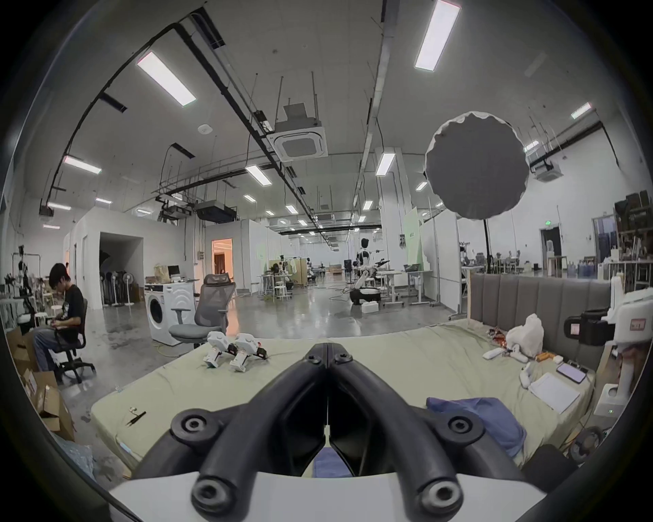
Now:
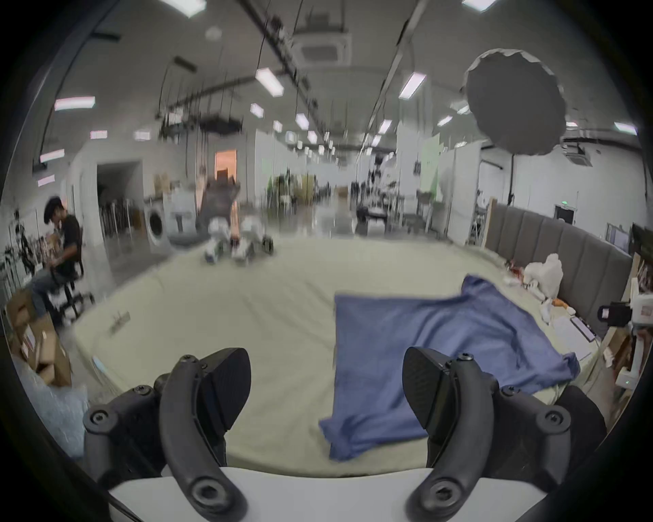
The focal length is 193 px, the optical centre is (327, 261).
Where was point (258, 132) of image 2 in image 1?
[251, 221]
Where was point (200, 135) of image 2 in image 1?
[197, 221]
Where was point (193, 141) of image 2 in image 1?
[191, 226]
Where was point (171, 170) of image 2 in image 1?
[170, 252]
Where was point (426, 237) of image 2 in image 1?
[420, 308]
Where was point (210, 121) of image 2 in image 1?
[206, 208]
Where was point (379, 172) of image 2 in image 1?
[366, 254]
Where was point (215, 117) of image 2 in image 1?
[211, 205]
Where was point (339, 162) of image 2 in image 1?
[330, 242]
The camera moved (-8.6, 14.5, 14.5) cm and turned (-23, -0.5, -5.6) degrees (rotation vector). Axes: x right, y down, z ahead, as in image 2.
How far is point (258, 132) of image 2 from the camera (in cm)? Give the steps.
In image 1: (251, 221)
Lens distortion: too large to triangulate
Depth ≈ 596.1 cm
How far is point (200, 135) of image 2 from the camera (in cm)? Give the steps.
In image 1: (197, 221)
Lens distortion: too large to triangulate
Depth ≈ 520.4 cm
